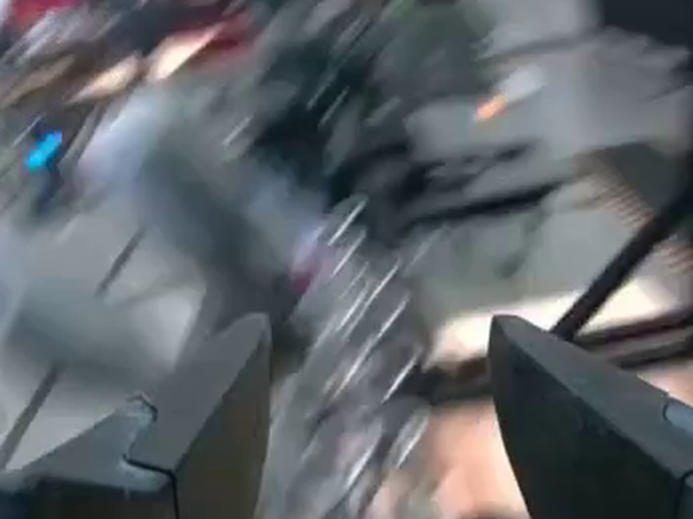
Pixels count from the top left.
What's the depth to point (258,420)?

~0.093 m.

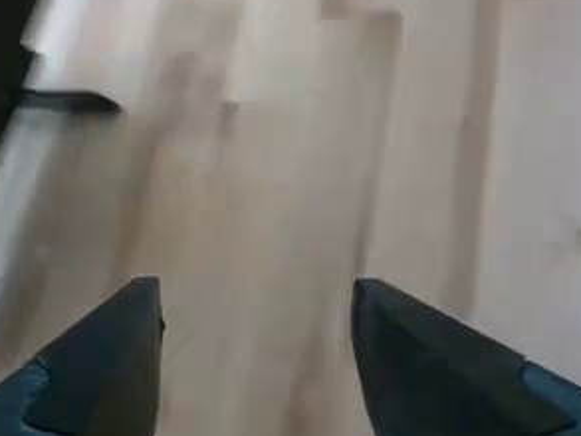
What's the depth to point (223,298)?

~0.292 m.

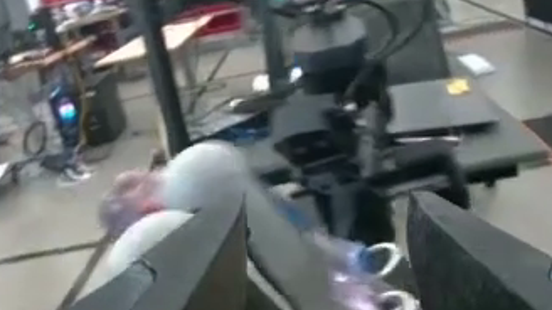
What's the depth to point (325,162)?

~0.421 m.

